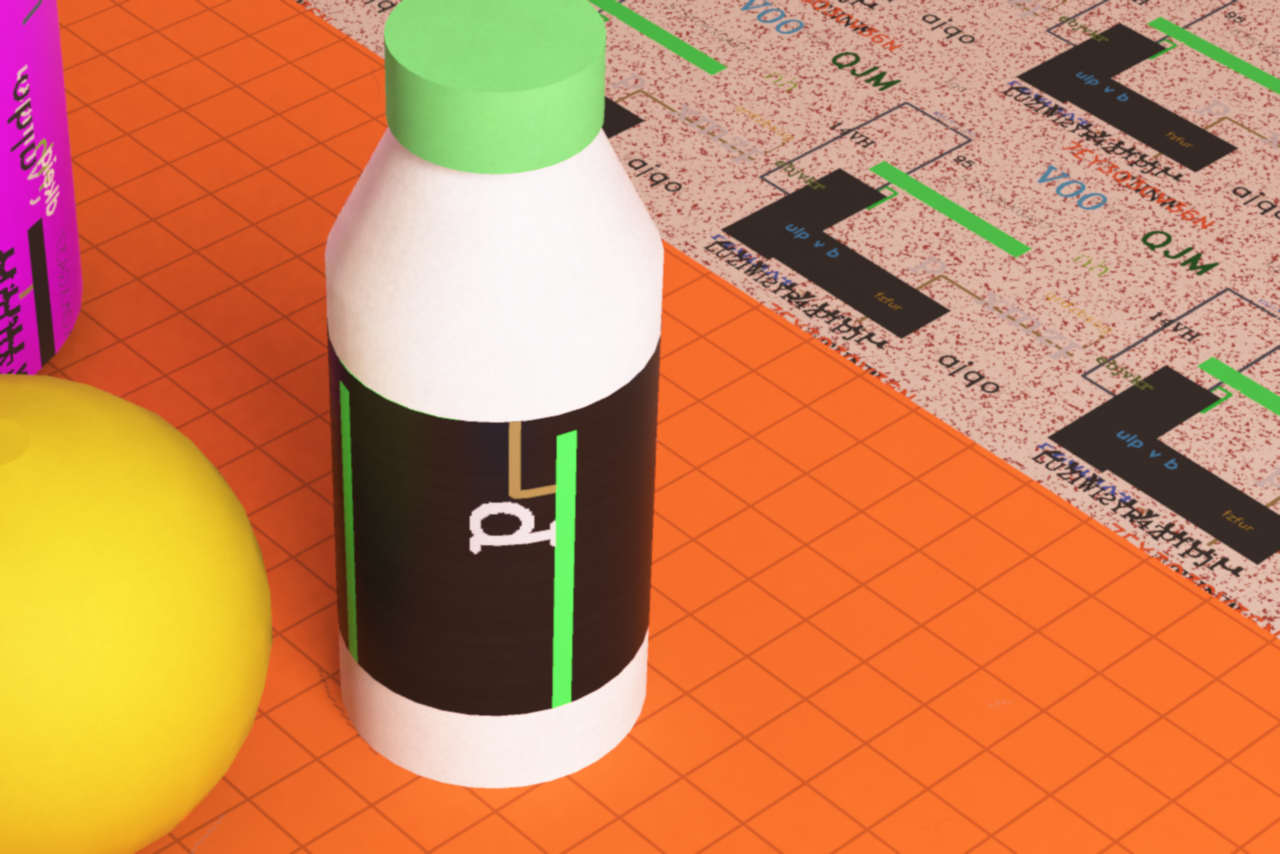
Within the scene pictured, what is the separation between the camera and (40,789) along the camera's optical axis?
455 millimetres

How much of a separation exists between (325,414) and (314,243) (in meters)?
0.05

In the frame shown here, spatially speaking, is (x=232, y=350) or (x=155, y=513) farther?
(x=232, y=350)

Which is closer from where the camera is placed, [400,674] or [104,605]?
[104,605]

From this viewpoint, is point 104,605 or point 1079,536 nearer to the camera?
point 104,605

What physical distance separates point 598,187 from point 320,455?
0.13 m

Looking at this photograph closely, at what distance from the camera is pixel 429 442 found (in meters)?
0.47

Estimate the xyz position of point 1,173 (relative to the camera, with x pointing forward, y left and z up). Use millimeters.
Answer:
(548, 104, 41)

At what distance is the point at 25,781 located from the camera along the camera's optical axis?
45.4 cm

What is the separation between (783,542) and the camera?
55.7 cm

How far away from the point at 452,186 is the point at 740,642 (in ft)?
0.38

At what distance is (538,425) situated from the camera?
18.41 inches

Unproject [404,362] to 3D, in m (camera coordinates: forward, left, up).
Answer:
(0.464, 0.032, 0.009)

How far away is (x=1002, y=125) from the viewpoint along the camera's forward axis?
6.355ft

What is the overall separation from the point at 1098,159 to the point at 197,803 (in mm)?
1479

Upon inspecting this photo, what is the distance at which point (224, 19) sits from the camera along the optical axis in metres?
0.68

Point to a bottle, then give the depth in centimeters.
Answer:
(494,402), 46.4 centimeters

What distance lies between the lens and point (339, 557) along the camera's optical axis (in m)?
0.50
